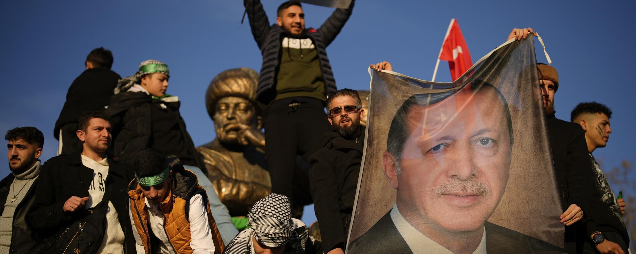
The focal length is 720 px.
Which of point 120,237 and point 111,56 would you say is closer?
point 120,237

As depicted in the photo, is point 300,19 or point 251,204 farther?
point 251,204

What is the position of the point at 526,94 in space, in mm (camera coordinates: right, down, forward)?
(1356, -210, 4672)

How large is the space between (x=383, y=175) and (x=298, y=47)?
292 centimetres

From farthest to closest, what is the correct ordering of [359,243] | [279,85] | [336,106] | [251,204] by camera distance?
[251,204] > [279,85] > [336,106] > [359,243]

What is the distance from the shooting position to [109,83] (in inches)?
310

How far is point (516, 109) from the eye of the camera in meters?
4.64

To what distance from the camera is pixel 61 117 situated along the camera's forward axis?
7504mm

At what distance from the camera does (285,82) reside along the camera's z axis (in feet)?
23.4

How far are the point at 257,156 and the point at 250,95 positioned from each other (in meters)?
0.91

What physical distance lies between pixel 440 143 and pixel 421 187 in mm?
306

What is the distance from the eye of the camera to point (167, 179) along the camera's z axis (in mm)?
4863

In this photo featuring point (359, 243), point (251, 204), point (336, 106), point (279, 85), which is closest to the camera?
point (359, 243)

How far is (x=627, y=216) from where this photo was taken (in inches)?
927

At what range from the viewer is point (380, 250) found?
439 centimetres

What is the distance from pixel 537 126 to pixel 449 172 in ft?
2.15

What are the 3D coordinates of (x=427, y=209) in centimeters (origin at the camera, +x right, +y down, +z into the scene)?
(68, 51, 447)

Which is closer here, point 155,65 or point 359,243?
point 359,243

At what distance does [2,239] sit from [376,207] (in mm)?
3102

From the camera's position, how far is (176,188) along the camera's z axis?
194 inches

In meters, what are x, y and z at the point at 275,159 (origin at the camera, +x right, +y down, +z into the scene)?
(-0.41, 0.32, 6.87)

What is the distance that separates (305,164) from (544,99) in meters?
5.26

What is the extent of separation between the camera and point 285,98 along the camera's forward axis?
7086 mm
